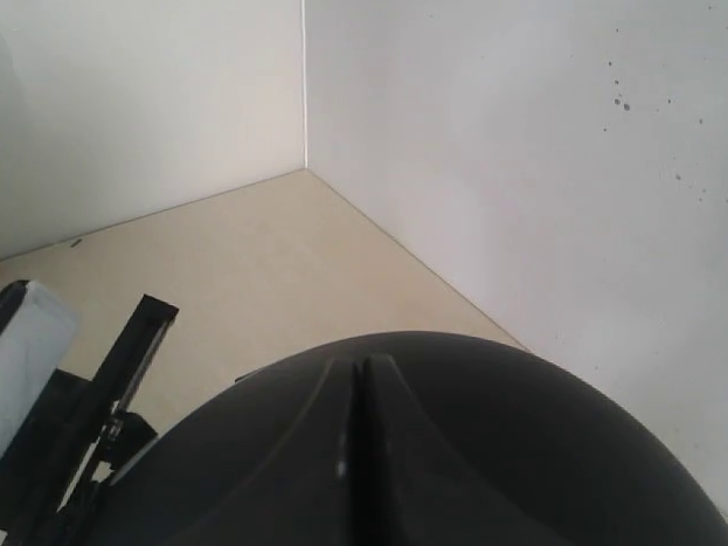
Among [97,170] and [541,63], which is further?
[97,170]

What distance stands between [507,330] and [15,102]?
0.607 meters

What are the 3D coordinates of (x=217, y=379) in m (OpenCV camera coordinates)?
(-0.151, 0.110, 0.605)

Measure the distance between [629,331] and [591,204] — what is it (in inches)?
5.00

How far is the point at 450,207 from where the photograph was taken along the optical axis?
2.219 feet

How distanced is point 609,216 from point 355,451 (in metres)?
0.471

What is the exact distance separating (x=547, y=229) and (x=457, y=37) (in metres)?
0.209

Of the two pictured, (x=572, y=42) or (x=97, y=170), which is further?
(x=97, y=170)

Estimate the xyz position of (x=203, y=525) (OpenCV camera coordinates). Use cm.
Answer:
(-1.7, 2.7, 6.4)

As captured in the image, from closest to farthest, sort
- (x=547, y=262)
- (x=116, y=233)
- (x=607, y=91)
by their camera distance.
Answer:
1. (x=607, y=91)
2. (x=547, y=262)
3. (x=116, y=233)

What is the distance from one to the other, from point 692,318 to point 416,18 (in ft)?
1.280

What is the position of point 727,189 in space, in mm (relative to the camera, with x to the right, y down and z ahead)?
(262, -60, 416)

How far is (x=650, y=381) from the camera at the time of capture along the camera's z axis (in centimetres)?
54.4

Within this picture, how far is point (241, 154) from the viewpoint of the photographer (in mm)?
851

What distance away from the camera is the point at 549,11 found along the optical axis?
46.5 centimetres

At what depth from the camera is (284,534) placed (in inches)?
2.46

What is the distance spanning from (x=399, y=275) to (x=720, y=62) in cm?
42.9

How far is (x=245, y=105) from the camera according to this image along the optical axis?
0.808 metres

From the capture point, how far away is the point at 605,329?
56.2 cm

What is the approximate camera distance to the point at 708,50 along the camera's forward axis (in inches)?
15.08

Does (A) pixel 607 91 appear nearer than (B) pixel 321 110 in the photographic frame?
Yes

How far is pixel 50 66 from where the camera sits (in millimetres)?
629

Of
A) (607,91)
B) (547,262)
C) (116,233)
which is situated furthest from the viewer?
(116,233)
